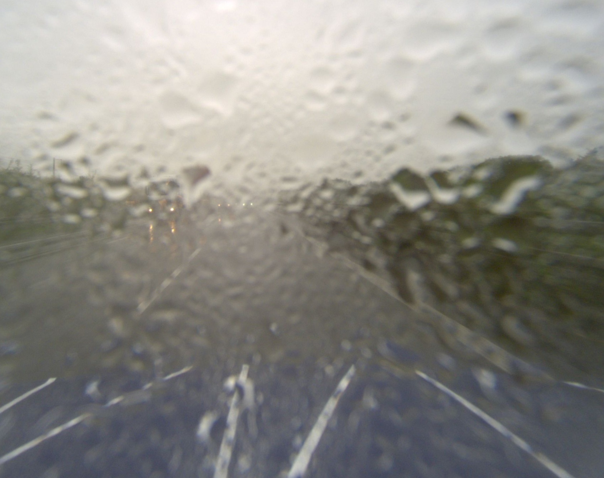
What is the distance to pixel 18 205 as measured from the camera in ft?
62.1

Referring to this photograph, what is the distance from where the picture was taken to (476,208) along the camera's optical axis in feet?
23.4

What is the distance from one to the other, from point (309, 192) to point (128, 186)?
5696 cm

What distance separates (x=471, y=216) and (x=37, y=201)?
28.8 metres

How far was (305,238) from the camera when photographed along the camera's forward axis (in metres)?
13.6

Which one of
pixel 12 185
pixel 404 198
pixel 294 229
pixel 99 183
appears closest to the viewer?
pixel 294 229

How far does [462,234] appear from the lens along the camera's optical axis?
7.04m

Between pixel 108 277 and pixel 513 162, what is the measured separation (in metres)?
45.9

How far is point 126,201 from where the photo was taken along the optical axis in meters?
40.7

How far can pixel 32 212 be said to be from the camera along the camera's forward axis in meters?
19.6

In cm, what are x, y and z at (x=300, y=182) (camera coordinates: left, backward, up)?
(4, -313, 56)

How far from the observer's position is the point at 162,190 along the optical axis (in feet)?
88.9

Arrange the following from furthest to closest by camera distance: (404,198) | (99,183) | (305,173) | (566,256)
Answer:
(404,198) → (99,183) → (566,256) → (305,173)

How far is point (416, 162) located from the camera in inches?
112

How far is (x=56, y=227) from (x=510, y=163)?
46.3 meters

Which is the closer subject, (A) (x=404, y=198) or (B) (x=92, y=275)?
(B) (x=92, y=275)

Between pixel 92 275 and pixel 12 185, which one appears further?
pixel 12 185

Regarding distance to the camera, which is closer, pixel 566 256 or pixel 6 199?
pixel 566 256

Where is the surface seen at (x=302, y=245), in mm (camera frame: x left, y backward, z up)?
(106, -11600, -172)

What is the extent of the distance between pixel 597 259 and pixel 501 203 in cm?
147

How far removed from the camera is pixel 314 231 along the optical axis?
52.9 ft

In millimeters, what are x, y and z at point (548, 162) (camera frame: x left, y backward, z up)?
(-27005, -40961, 8951)

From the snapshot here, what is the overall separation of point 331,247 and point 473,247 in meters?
4.93
